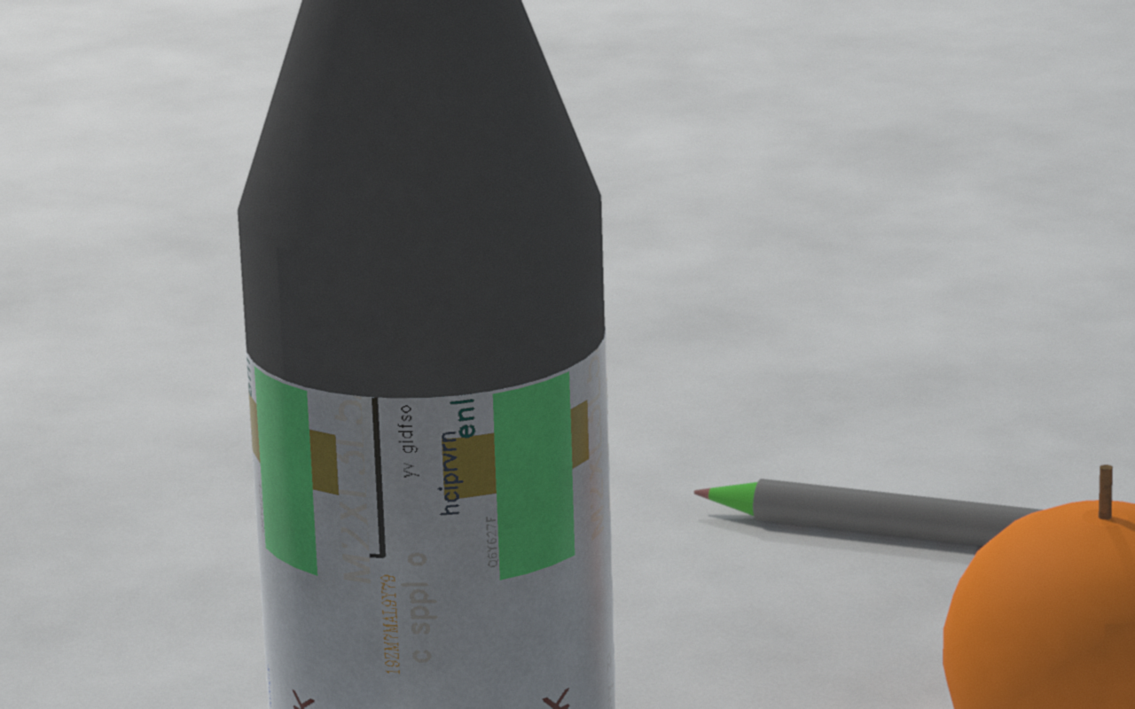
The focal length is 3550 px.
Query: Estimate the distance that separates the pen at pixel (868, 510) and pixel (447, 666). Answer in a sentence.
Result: The distance from the pen at pixel (868, 510) to pixel (447, 666) is 9.1 in.
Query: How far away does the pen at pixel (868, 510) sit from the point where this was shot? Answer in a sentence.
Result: The camera's distance to the pen at pixel (868, 510) comes out to 31.2 in.
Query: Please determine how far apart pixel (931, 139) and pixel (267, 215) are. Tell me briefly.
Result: From pixel (931, 139) to pixel (267, 215) it is 21.4 in.
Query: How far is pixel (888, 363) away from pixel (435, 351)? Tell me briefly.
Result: The estimated distance from pixel (435, 351) to pixel (888, 363) is 14.0 in.
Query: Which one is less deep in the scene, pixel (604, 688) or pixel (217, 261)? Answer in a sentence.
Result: In this photo, of pixel (604, 688) and pixel (217, 261), the one closer to the camera is pixel (604, 688).
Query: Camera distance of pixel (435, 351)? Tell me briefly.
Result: Along the camera's viewing axis, pixel (435, 351) is 22.1 in out.
